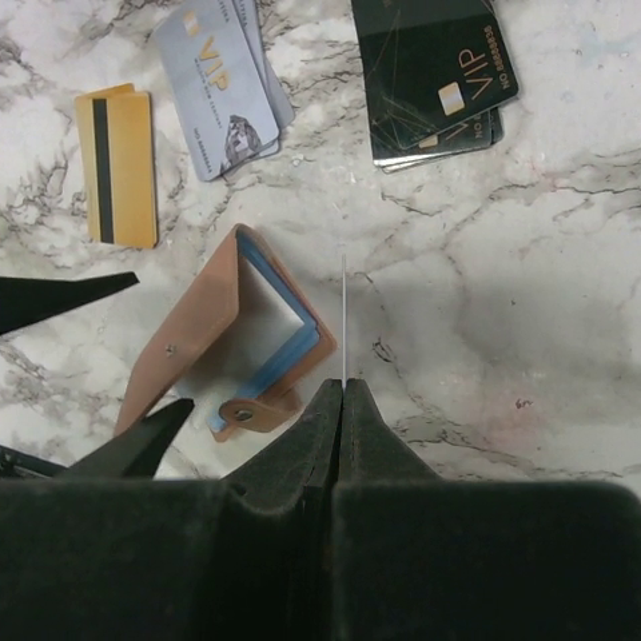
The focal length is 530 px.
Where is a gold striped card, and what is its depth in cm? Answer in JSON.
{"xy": [115, 163], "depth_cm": 31.2}
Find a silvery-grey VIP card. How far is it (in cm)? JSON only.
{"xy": [219, 79], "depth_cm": 26.5}
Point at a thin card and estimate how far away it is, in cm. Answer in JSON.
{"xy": [343, 315], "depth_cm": 26.0}
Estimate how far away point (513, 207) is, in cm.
21.5
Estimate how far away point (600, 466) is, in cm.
21.7
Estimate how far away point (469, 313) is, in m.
0.232
